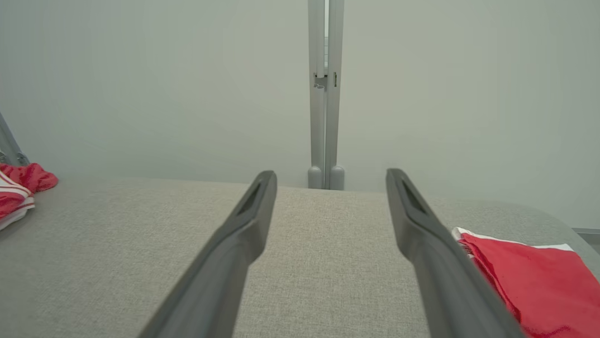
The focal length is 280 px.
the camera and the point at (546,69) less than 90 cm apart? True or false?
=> true
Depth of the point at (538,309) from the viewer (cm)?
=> It's roughly 20.9 cm from the lens.
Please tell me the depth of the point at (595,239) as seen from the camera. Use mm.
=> Somewhere near 712 mm.
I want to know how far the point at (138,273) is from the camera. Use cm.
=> Its depth is about 30.9 cm.
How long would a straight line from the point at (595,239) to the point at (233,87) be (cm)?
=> About 108.8 cm.
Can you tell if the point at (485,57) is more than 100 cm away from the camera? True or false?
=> false
